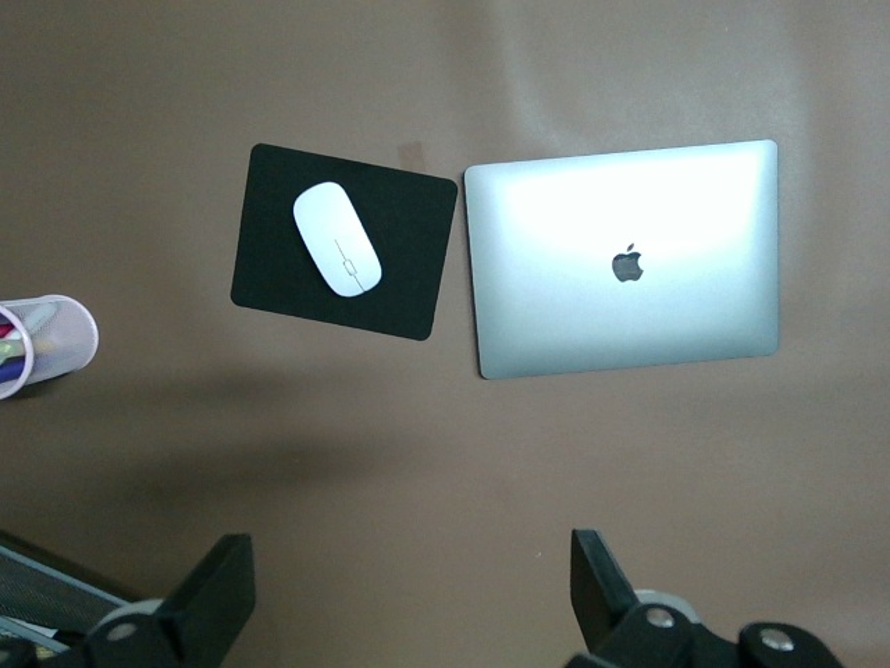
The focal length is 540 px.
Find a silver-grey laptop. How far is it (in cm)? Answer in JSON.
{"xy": [616, 260], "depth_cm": 53.0}
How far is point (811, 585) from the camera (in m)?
0.584
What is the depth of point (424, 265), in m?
0.539
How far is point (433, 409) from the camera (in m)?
0.561
